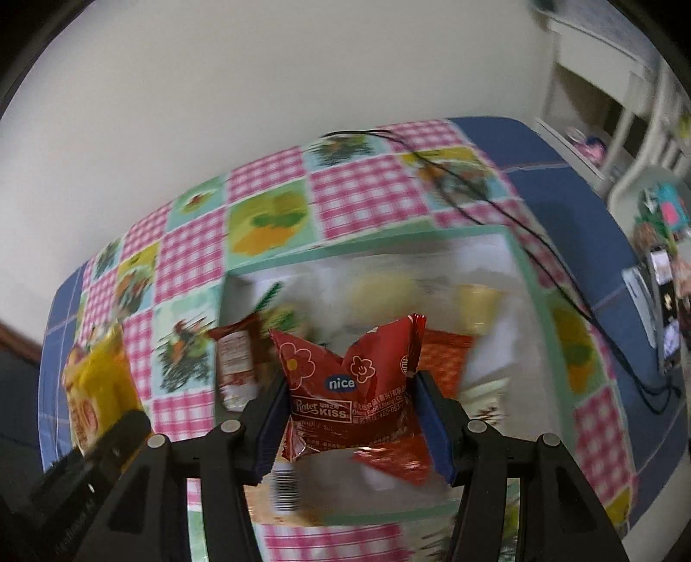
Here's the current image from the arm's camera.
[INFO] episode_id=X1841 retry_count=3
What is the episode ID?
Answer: The episode ID is X1841.
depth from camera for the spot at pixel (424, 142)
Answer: I'd estimate 33.4 centimetres.
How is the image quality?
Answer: Slightly soft and hazy, with dim lighting.
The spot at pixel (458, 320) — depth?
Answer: Roughly 21.0 centimetres.
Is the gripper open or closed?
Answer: It is closed around a red packet.
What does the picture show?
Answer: A black gripper holds a shiny packet above a green-rimmed white tray of assorted items, on a table with a checked and fruit-patterned cover.
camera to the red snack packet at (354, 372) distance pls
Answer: About 10.2 centimetres.
